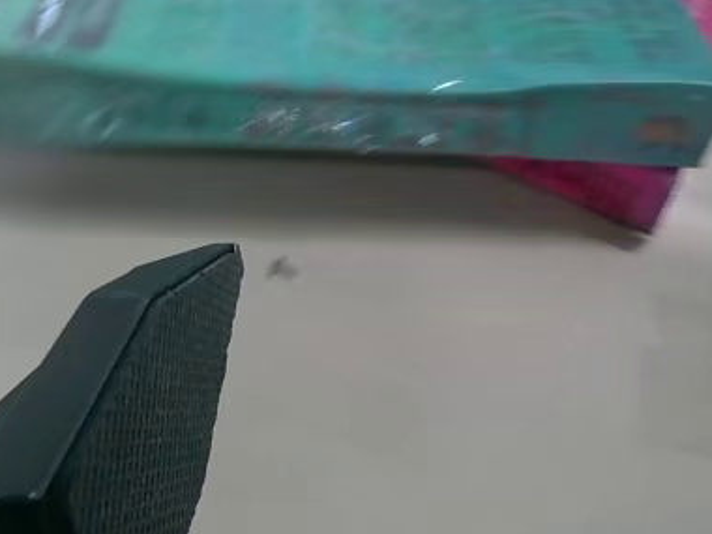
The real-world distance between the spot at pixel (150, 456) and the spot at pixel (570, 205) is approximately 8 in.
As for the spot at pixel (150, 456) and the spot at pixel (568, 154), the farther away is the spot at pixel (568, 154).
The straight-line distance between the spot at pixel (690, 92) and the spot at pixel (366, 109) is 4 in.
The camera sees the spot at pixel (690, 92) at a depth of 8 in.
